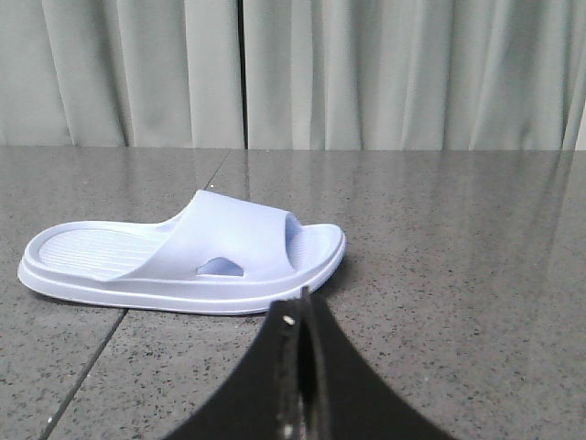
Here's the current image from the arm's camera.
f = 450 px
Horizontally, the slipper seen at (229,256) is offset from the gripper to the left.
Projected onto the approach axis, the distance from the fingertips to the slipper seen at (229,256) comes to 0.175 m.
